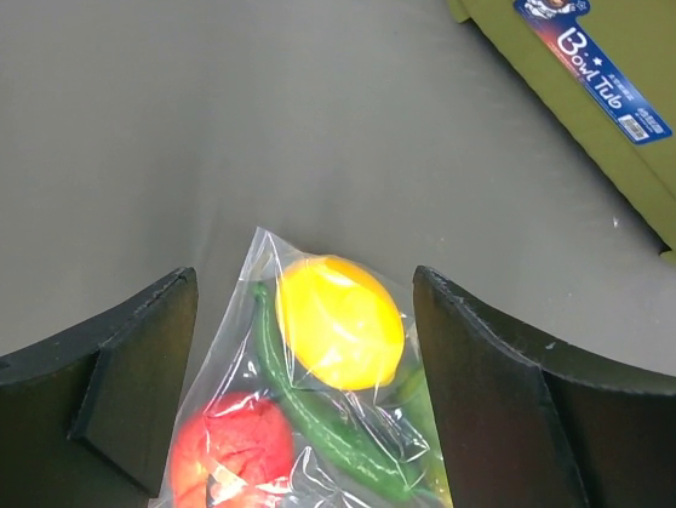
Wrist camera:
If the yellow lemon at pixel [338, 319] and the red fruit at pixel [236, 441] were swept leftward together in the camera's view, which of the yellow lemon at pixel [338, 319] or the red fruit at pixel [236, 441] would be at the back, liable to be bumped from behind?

The yellow lemon

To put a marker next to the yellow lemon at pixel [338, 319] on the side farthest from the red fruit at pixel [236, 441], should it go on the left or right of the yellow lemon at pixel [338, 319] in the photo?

Right

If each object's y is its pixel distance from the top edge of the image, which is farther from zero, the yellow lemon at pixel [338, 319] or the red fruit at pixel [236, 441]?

The red fruit

